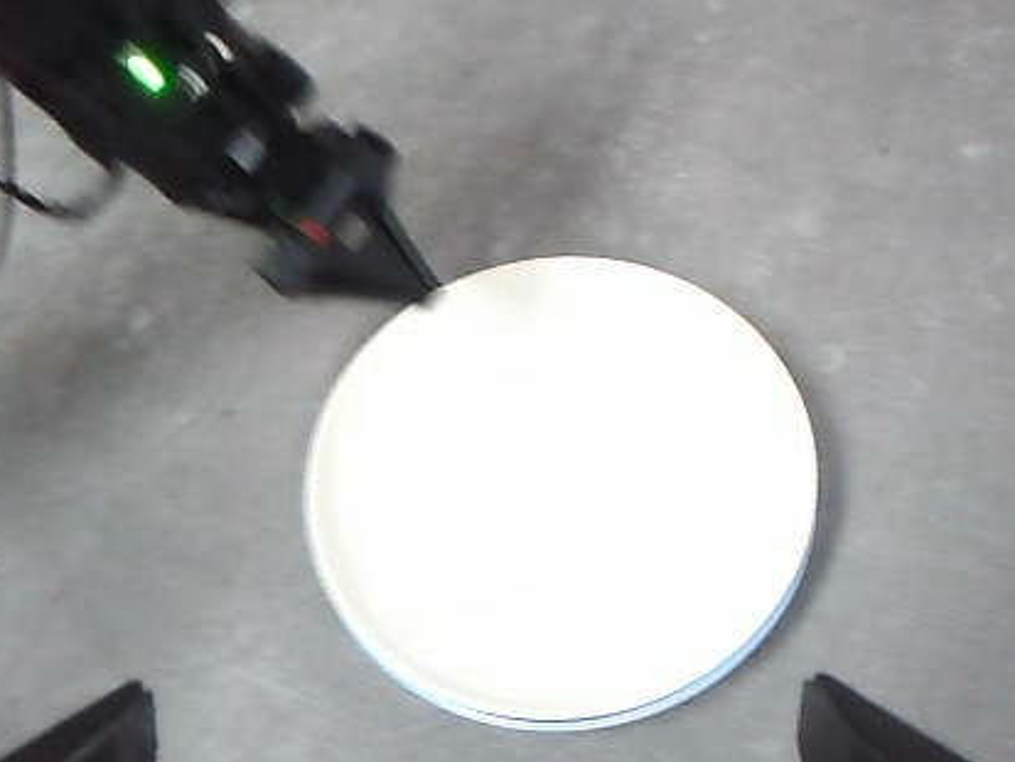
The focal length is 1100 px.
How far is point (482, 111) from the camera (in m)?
0.60
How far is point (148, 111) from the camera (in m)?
0.35
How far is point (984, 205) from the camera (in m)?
0.52
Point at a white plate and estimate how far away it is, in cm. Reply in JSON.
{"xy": [564, 470], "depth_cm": 47.7}
